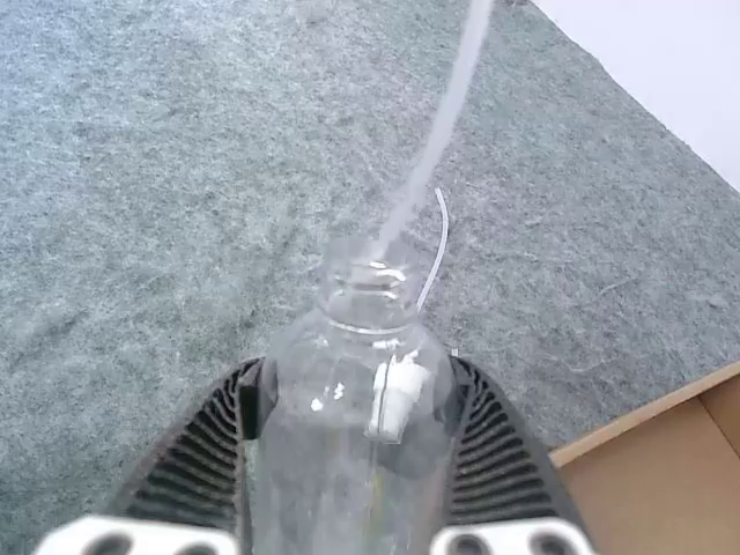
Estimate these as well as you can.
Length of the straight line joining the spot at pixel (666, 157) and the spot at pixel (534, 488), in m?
0.403 m
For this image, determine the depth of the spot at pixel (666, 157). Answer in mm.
412 mm
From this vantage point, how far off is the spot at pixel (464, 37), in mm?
431 mm
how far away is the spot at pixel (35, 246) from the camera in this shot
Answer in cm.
25.1 cm
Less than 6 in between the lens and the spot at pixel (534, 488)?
Yes
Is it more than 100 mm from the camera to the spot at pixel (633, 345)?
Yes
